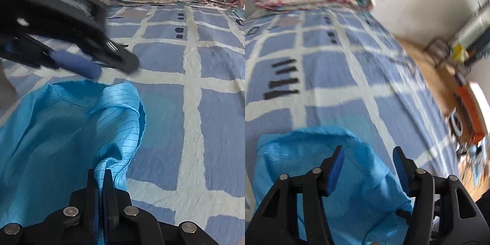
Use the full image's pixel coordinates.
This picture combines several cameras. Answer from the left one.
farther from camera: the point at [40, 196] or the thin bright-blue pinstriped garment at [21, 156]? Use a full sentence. When the point at [40, 196] and the thin bright-blue pinstriped garment at [21, 156] are compared by camera distance, the farther is the thin bright-blue pinstriped garment at [21, 156].
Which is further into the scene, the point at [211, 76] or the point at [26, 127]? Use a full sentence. Between the point at [211, 76] and the point at [26, 127], the object deeper in the scene is the point at [211, 76].
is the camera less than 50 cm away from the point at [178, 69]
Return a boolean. true
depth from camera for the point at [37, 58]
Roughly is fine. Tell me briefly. The point at [37, 58] is at a depth of 15 cm.
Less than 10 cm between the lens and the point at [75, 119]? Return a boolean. false
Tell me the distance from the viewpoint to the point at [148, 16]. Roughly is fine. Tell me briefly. The point at [148, 16] is at a depth of 56 cm.
